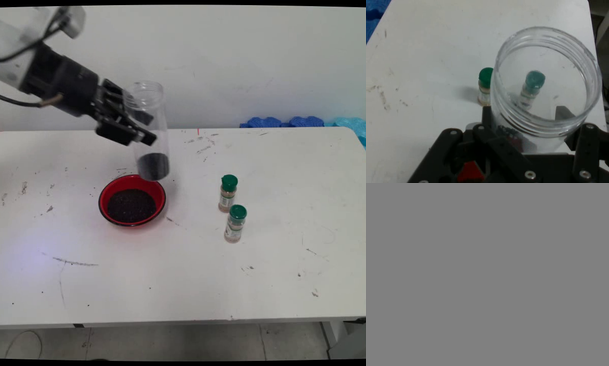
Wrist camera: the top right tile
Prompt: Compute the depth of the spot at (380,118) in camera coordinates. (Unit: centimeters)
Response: Approximately 49.0 cm

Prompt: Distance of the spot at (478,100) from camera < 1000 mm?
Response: Yes

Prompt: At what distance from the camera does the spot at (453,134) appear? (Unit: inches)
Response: Approximately 5.5 in

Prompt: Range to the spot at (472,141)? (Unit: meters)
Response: Approximately 0.139 m

